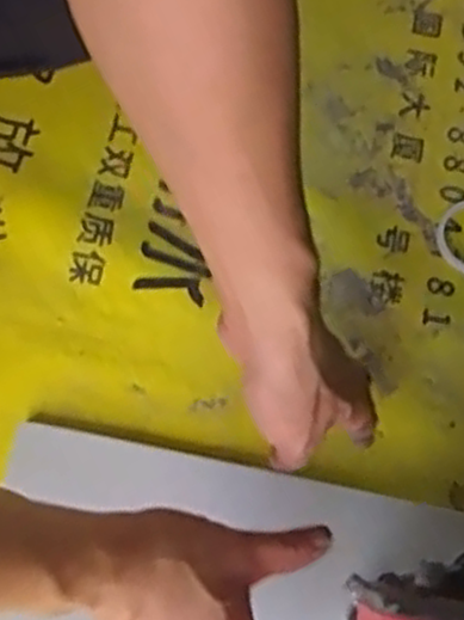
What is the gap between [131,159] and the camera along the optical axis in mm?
676

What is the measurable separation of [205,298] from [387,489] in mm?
184

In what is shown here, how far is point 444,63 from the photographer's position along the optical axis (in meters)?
0.69

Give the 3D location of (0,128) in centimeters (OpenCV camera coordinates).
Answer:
(-18.3, -14.4, 68.4)

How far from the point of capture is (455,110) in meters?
0.68

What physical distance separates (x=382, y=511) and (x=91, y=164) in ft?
1.09

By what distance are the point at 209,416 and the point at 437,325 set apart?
0.18 metres

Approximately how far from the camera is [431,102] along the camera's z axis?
68.6cm

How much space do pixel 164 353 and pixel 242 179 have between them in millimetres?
279

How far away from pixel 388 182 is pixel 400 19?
14.5 cm

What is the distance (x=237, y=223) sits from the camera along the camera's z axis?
403 mm

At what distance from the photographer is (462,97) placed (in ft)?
2.25

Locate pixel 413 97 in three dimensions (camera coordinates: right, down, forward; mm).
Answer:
(145, -171, 686)

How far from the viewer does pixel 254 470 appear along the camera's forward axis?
62.1 centimetres

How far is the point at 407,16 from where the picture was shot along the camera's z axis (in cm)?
70.2

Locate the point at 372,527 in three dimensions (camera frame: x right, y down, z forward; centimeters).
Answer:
(9.4, 14.3, 60.3)

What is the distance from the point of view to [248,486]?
61.7 centimetres
